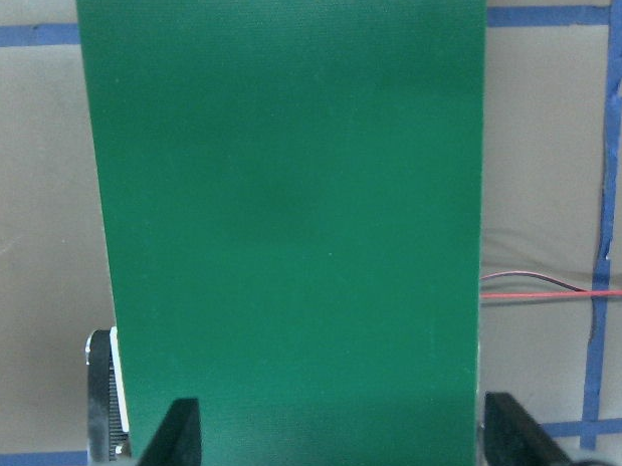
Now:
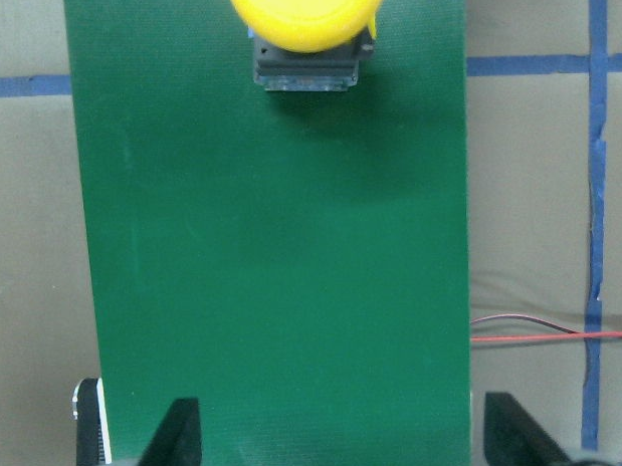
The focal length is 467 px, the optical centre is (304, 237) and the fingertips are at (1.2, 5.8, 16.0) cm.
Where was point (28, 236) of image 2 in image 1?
[36, 190]
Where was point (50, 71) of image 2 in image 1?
[55, 20]
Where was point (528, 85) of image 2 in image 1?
[544, 38]
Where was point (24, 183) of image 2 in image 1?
[31, 135]
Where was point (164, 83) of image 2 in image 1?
[175, 31]
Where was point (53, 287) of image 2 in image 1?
[63, 241]
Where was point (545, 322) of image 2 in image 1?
[552, 280]
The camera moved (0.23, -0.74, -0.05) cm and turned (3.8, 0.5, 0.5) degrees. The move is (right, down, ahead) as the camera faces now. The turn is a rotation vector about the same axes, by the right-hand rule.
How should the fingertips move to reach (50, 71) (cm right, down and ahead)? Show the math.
In image 1: (55, 20)
Lens distortion: small, but the shift is too small to rely on once the turn is undone
Depth ~ 24.3 cm
Right of the camera = (x - centre x) * depth / focal length = (50 - 304) * 24.3 / 467 = -13.2 cm
Down from the camera = (y - centre y) * depth / focal length = (71 - 237) * 24.3 / 467 = -8.6 cm
From the fingertips = (right, down, depth) - fingertips = (-13.2, -8.6, 24.3) - (1.2, 5.8, 16.0) = (-14.4, -14.4, 8.3) cm
Between the fingers? no
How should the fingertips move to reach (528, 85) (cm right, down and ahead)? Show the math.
In image 1: (544, 38)
Lens distortion: small, but the shift is too small to rely on once the turn is undone
Depth ~ 25.0 cm
Right of the camera = (x - centre x) * depth / focal length = (528 - 304) * 25.0 / 467 = 12.0 cm
Down from the camera = (y - centre y) * depth / focal length = (85 - 237) * 25.0 / 467 = -8.1 cm
From the fingertips = (right, down, depth) - fingertips = (12.0, -8.1, 25.0) - (1.2, 5.8, 16.0) = (10.8, -13.9, 9.0) cm
Between the fingers? no
